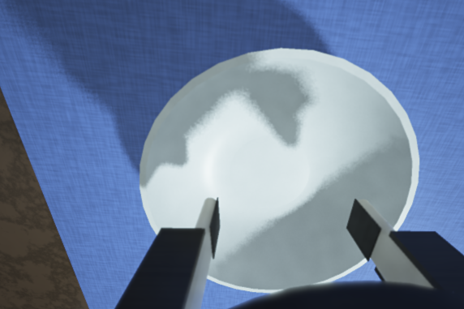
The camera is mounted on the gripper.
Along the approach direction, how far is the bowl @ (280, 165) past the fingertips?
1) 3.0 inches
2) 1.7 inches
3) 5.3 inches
2
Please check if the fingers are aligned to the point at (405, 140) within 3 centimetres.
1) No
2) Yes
1
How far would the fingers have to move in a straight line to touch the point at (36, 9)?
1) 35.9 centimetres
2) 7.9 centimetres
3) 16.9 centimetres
3
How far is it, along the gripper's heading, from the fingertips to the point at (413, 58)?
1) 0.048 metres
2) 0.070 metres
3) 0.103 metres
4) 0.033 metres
1
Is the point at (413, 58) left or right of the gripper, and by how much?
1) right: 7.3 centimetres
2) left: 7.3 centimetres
1
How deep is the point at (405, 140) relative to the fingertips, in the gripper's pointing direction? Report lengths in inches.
0.3 inches
